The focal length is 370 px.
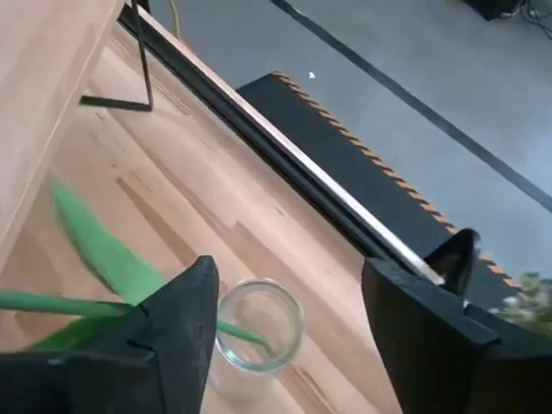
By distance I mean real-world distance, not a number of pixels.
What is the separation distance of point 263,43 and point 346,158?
799 mm

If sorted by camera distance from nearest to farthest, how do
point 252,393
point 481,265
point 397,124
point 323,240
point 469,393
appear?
point 469,393
point 252,393
point 323,240
point 481,265
point 397,124

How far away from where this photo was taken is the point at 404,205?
1425 millimetres

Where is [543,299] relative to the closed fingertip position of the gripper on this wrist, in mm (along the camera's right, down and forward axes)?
(148, 35, 109)

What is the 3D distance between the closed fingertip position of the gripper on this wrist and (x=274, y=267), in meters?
0.244

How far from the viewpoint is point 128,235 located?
0.346 m

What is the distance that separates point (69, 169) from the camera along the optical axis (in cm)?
37.3

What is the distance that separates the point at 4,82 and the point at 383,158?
57.99 inches

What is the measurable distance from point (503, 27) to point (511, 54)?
253 millimetres

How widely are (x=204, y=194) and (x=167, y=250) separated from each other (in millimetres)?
70

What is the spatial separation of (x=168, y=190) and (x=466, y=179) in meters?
1.489

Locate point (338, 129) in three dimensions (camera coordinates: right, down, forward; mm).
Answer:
(262, -327, 1581)

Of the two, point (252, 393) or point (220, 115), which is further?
point (220, 115)

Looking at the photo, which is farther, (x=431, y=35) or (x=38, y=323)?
(x=431, y=35)

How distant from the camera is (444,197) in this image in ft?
4.924

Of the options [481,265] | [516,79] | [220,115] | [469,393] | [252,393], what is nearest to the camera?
[469,393]

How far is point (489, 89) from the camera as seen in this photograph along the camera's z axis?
1.887 meters

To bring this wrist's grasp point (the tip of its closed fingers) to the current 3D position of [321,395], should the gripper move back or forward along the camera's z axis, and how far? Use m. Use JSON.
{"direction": "forward", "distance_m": 0.190}

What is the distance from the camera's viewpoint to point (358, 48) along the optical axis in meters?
1.930

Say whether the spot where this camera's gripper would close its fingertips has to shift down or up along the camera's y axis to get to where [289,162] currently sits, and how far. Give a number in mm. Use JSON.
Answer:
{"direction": "up", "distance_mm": 66}

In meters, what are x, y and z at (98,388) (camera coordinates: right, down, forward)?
(-0.020, 0.020, 0.040)

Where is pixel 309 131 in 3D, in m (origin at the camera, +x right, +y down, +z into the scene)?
(0.138, -0.312, 1.550)

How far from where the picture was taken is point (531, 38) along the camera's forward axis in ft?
7.106

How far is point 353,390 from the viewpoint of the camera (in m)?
0.304

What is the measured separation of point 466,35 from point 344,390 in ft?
7.713

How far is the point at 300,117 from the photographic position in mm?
1586
